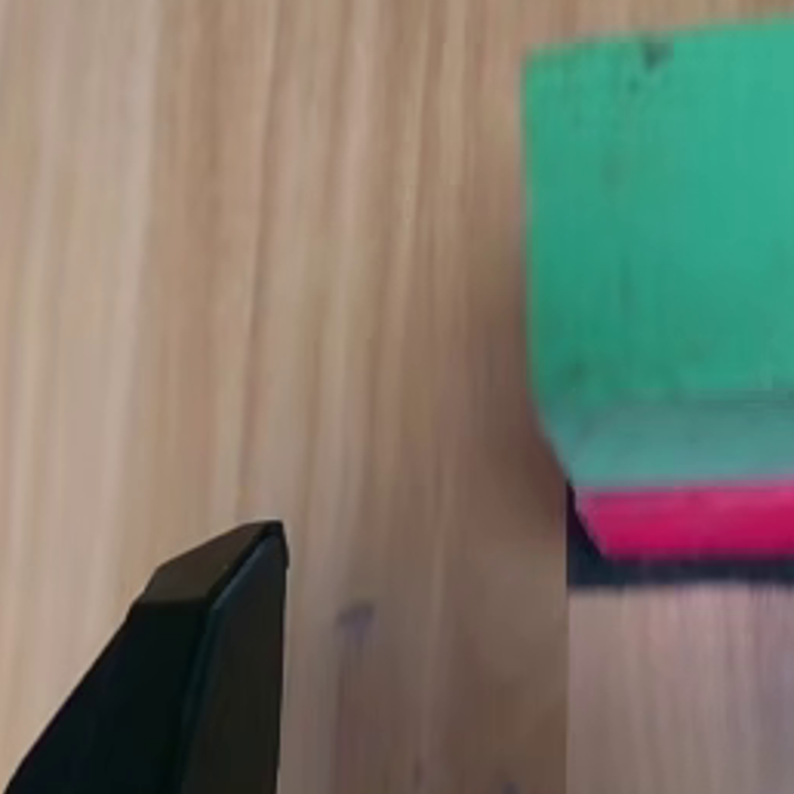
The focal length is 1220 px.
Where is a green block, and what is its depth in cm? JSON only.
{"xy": [733, 272], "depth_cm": 11.9}
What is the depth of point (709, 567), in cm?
19.2
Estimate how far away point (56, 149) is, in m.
0.233
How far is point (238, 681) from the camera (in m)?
0.101
